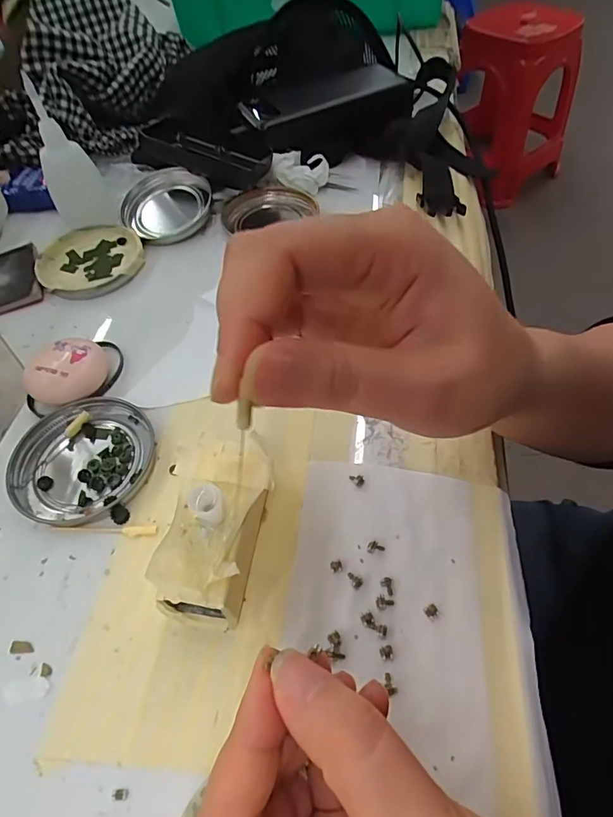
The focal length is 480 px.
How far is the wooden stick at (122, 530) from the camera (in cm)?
24.9
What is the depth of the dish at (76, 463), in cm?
27.4
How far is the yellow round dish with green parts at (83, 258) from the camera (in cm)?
38.0
